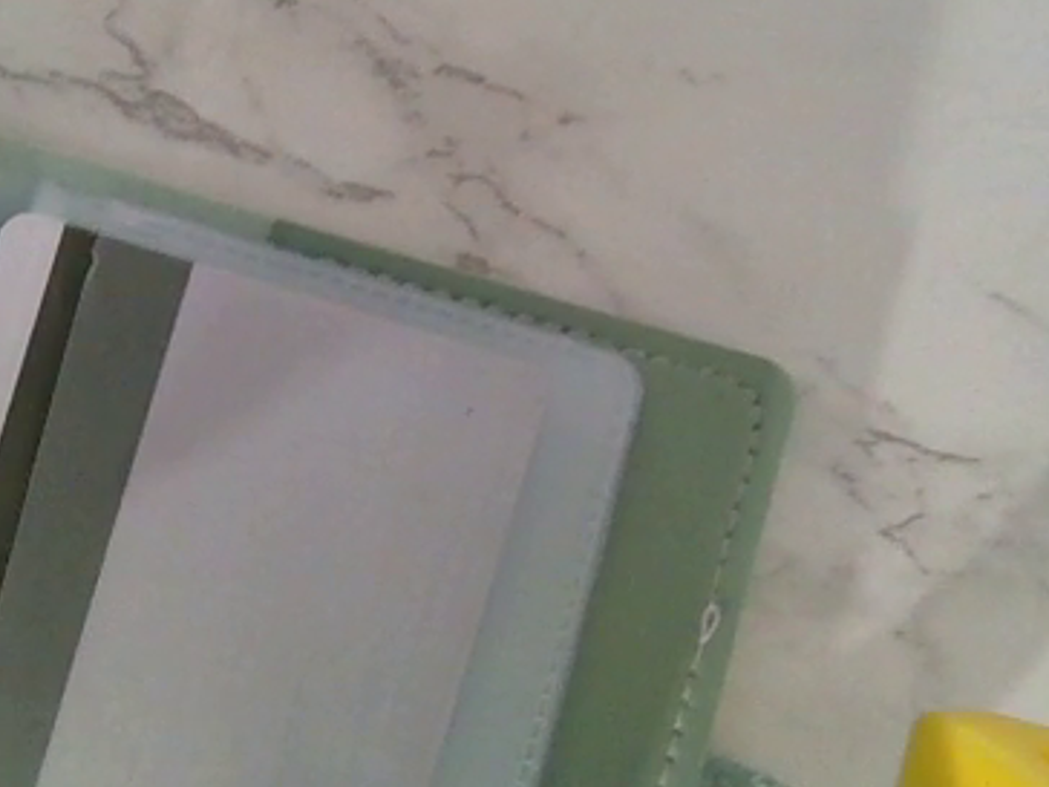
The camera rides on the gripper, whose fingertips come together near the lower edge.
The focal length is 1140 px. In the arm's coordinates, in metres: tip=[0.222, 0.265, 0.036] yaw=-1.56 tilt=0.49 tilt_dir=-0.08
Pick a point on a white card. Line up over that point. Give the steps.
White card: pixel (260, 638)
Where the gripper would land: (373, 707)
Error right in the picture ≈ -0.011 m
Error up in the picture ≈ 0.007 m
Picture right, in the arm's axes = (cos(yaw), sin(yaw)) = (cos(-1.56), sin(-1.56)) = (0.011, -1.000)
Picture up, in the arm's axes = (-sin(yaw), cos(yaw)) = (1.000, 0.011)
Move = error right × picture right + error up × picture up = -0.011 × (0.011, -1.000) + 0.007 × (1.000, 0.011) = (0.007, 0.011) m
New position = tip + move = (0.222, 0.265) + (0.007, 0.011) = (0.229, 0.276) m
Length of the move = √(0.007² + 0.011²) = 0.013 m
Lined up to begin with (within 0.02 m)? 0.013 < 0.02, so yes
